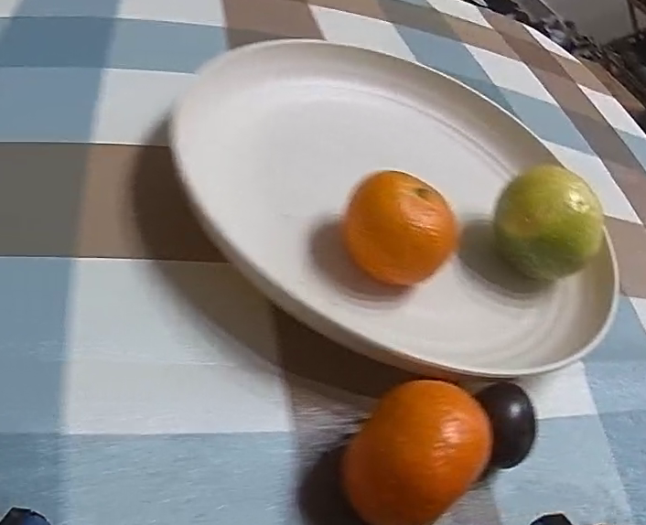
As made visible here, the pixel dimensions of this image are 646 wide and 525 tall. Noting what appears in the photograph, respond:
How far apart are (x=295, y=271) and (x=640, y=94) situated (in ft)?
5.488

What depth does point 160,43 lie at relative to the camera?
288mm

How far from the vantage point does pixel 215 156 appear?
215mm

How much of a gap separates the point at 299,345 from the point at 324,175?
0.283 feet

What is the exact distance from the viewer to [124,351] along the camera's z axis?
0.526ft

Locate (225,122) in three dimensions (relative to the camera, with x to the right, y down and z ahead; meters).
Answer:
(-0.040, -0.060, 0.231)

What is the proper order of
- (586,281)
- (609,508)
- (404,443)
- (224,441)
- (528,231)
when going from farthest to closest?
(586,281) > (528,231) > (609,508) > (224,441) > (404,443)

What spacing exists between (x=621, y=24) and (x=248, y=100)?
7.102ft

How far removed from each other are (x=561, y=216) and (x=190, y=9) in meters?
0.256

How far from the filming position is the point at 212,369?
16.6 centimetres

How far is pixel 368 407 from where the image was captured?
0.174 meters

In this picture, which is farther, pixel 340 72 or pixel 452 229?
pixel 340 72

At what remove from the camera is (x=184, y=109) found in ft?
0.674

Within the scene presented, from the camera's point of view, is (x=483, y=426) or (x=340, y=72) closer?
(x=483, y=426)

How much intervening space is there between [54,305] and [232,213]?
0.071m

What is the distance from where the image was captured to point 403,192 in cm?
19.0

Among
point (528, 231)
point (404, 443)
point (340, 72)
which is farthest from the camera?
point (340, 72)

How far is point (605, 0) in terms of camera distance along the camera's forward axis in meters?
1.898

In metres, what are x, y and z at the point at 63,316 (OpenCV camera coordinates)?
(-0.080, 0.015, 0.161)

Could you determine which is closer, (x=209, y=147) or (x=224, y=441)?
(x=224, y=441)

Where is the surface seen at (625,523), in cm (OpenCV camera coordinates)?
(11.7, 9.3, 17.5)

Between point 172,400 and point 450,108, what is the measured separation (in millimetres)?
219

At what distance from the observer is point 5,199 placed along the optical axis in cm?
18.5
